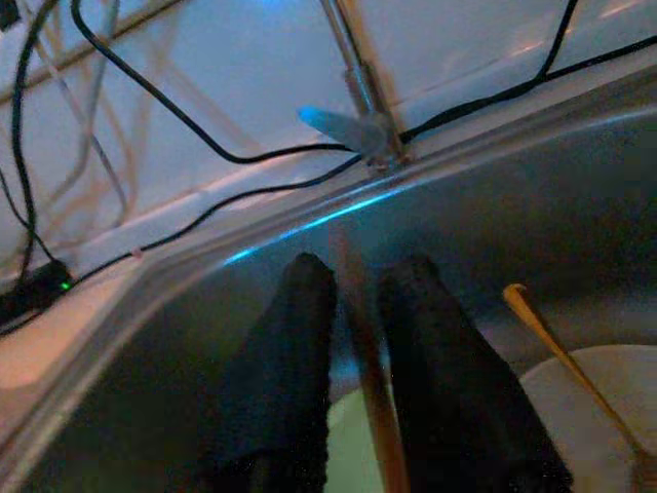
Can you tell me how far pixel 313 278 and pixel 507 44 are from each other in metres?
0.361

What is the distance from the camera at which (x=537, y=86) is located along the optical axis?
1.192ft

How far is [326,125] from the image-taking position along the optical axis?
1.052 feet

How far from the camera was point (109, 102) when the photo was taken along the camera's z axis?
1.283 feet

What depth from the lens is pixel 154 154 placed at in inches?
16.60

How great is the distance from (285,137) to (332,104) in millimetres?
55

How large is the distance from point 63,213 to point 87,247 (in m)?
0.046

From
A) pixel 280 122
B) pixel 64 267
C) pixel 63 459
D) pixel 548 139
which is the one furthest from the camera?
pixel 64 267

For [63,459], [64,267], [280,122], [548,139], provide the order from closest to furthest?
[63,459]
[548,139]
[280,122]
[64,267]

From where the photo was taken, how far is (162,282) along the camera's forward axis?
0.369 meters

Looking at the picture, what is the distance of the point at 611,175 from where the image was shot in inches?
11.33

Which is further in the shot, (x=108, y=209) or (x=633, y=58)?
(x=108, y=209)

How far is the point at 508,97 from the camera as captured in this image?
365 mm

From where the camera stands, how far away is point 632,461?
0.775 feet

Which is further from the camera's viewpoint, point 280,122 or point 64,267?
point 64,267

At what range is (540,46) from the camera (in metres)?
0.352

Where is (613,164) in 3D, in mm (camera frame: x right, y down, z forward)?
(201, -56, 285)

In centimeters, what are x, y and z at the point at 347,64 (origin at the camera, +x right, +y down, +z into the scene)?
(1.6, -14.6, 33.2)

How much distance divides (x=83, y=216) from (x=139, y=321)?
20.0cm

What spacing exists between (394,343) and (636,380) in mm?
272

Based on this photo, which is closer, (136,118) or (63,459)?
(63,459)

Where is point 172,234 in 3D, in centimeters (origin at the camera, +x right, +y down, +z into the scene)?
(-17.1, -1.0, 45.4)

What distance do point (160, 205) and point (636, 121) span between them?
1.419 feet
